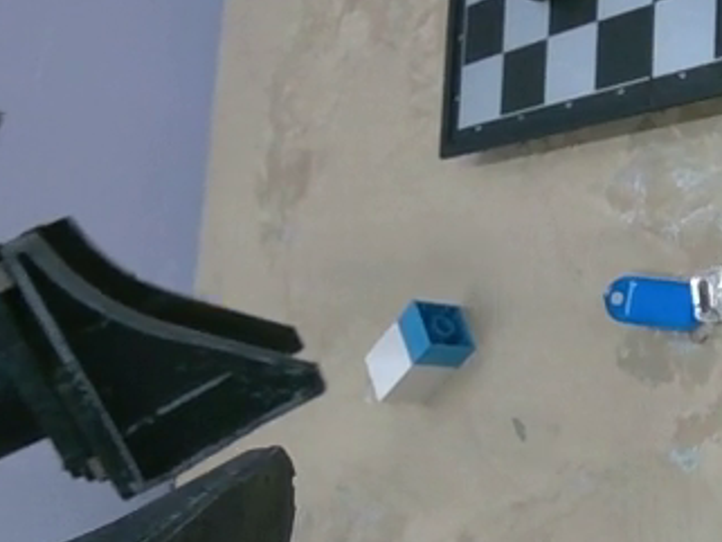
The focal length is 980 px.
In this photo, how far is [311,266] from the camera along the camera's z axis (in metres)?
0.727

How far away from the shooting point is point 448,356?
554 millimetres

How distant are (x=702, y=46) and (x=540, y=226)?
0.462ft

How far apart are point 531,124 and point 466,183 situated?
3.29 inches

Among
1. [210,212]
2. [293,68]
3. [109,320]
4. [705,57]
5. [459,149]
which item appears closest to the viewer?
[109,320]

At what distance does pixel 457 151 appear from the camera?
55.7 cm

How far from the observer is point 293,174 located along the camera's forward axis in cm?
76.5

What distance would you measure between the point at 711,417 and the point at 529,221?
0.536ft

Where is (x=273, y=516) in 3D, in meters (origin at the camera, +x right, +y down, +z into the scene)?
(-0.012, 0.035, 0.142)

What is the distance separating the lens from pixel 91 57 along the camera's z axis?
0.928 m

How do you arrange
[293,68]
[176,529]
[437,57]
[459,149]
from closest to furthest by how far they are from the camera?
[176,529], [459,149], [437,57], [293,68]

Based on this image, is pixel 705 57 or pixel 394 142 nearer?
pixel 705 57

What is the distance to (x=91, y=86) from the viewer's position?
3.045 feet

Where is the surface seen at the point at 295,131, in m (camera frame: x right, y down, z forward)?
(-0.045, -0.104, 0.772)

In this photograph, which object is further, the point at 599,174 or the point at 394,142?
the point at 394,142

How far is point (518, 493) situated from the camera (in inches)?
20.16

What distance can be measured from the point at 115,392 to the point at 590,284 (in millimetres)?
230

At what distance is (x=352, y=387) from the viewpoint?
0.662 metres

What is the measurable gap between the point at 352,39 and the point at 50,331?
40.1 centimetres

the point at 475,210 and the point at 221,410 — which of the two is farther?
the point at 475,210

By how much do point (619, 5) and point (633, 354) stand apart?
6.60 inches

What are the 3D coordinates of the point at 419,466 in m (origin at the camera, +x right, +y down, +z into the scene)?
(0.036, 0.118, 0.589)

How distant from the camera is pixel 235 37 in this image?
0.882m
